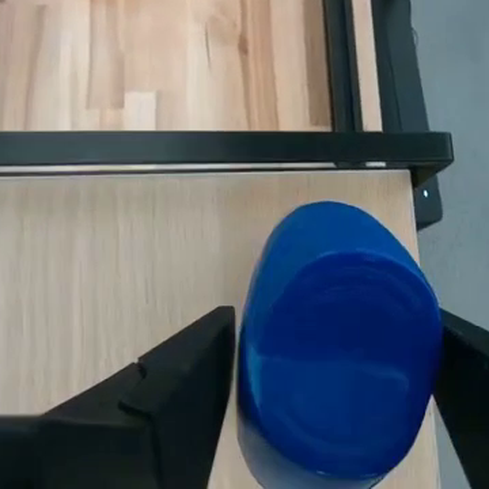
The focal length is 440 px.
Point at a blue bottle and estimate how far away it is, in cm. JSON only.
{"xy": [334, 338], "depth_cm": 8.5}
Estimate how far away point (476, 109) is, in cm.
132.6
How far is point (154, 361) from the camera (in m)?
0.074
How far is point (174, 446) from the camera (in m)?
0.065
